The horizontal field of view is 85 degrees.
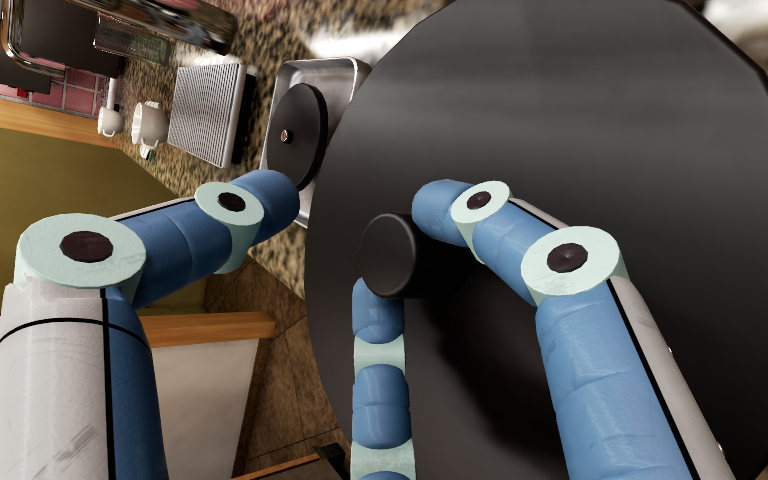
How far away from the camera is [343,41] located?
44.5 cm

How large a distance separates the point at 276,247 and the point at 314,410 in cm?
188.2

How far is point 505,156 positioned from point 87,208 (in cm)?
345.6

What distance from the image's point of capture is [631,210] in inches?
4.11

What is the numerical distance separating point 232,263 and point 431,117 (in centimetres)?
9.4

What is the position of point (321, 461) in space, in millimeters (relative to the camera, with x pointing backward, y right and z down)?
(-1864, -277, 981)

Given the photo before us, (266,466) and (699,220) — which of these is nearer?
(699,220)

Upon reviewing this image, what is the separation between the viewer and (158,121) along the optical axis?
0.919 metres

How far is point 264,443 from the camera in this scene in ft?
8.421

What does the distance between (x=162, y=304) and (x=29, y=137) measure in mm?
1452

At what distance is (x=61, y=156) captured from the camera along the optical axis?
272.4 cm

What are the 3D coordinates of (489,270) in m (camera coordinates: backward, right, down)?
(-0.134, 0.034, 0.010)

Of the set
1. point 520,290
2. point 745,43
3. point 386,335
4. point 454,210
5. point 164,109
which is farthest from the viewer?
point 164,109

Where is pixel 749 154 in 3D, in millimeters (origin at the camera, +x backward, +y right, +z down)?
(-88, 77, -18)

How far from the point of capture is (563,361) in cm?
6.5

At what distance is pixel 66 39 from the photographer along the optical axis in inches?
54.93

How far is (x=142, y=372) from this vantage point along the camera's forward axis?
0.199 ft

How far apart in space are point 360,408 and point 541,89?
0.109 meters

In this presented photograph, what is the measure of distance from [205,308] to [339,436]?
2018mm

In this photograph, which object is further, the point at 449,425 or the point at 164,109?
the point at 164,109

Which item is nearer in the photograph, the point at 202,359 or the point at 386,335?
the point at 386,335

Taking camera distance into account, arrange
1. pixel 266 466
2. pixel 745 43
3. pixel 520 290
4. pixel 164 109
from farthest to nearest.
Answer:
1. pixel 266 466
2. pixel 164 109
3. pixel 745 43
4. pixel 520 290

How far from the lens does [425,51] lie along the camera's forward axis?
163 mm
